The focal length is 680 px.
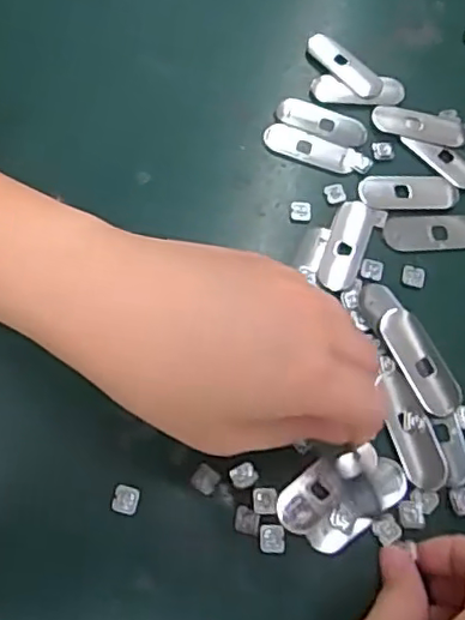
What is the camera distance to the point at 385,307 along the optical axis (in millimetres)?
328

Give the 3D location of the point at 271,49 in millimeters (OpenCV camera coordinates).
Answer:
(23, -148, 374)

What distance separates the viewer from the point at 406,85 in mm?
374

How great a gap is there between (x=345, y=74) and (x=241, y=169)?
84 millimetres

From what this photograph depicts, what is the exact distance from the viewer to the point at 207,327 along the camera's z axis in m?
0.226

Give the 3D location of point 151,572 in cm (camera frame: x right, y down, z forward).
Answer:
(-3.5, 11.0, 30.5)

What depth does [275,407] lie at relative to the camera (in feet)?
0.761

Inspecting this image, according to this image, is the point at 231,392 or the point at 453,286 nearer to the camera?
the point at 231,392

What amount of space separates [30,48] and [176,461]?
0.791ft

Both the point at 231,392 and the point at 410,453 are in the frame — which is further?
the point at 410,453

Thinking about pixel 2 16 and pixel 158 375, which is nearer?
pixel 158 375

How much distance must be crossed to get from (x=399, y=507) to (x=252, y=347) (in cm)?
12.7

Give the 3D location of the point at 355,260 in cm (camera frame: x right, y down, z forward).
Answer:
(6.0, -2.5, 33.9)

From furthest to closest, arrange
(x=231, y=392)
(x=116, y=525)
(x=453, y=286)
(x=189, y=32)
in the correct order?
(x=189, y=32) → (x=453, y=286) → (x=116, y=525) → (x=231, y=392)

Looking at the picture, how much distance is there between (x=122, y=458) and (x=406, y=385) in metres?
0.132

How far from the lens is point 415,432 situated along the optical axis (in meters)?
0.315

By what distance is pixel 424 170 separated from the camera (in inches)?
14.13

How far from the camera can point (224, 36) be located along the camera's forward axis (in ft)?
1.238

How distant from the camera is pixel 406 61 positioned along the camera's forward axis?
0.379 m

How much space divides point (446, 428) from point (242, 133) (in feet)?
0.576

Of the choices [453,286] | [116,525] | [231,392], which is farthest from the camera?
[453,286]

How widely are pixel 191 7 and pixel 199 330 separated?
9.58 inches

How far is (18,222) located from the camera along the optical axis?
0.800ft
